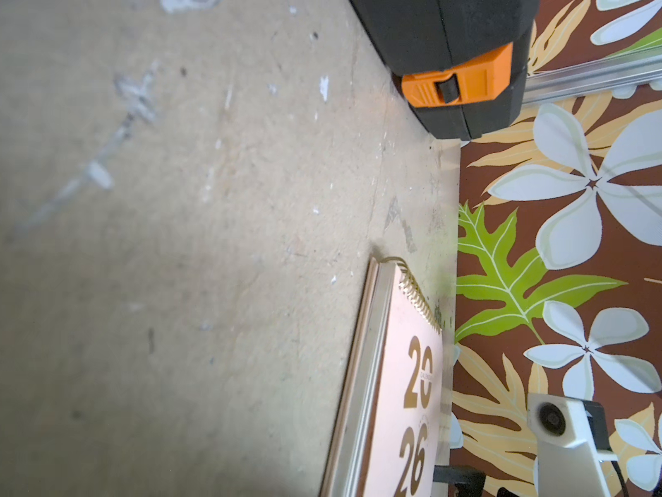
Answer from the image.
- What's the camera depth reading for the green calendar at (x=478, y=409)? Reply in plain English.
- I don't see a green calendar.
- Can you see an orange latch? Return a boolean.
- true
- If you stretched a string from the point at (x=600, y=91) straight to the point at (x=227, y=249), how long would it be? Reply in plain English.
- The vector from the point at (x=600, y=91) to the point at (x=227, y=249) has a length of 24 inches.
